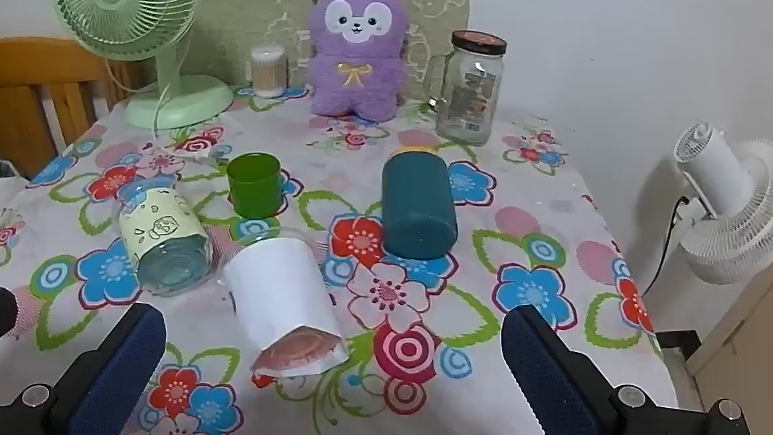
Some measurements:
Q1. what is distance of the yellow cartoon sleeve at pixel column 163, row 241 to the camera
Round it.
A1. 28 centimeters

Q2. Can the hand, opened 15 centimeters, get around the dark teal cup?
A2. yes

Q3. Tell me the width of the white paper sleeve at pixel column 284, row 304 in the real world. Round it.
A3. 6 centimeters

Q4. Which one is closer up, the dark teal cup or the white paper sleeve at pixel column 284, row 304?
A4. the white paper sleeve

